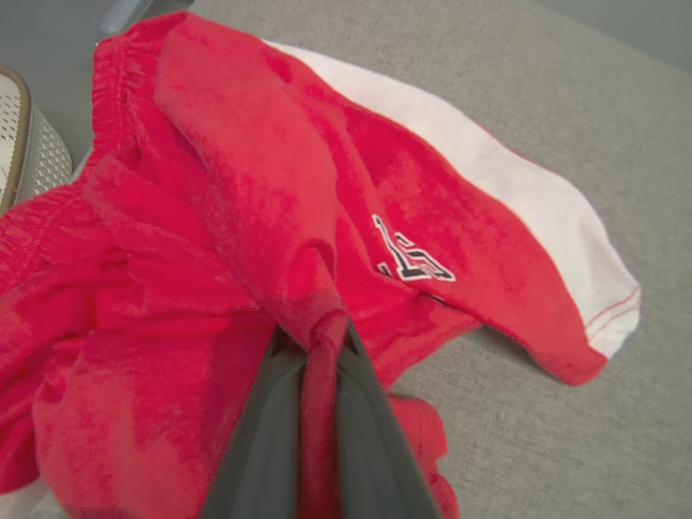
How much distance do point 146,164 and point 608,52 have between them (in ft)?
0.911

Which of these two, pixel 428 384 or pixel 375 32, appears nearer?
pixel 428 384

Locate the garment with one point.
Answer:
(266,181)

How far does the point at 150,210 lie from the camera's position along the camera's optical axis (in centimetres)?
12.2

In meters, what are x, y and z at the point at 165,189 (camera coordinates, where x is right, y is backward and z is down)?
(-0.065, -0.125, -0.025)

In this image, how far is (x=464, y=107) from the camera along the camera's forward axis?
191 millimetres

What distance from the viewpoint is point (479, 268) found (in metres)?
0.135

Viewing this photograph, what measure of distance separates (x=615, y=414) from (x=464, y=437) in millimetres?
67

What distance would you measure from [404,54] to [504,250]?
0.420 ft

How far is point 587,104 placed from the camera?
0.205 m

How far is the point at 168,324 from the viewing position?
116mm

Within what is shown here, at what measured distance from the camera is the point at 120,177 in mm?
124

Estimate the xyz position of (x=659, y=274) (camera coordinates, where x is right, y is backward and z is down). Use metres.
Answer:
(0.149, -0.172, 0.007)

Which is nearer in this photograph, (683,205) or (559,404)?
(559,404)

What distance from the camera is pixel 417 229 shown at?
139mm

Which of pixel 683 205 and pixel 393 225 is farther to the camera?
pixel 683 205

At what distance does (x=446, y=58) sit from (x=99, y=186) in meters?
0.186

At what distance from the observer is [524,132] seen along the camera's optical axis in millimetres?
190
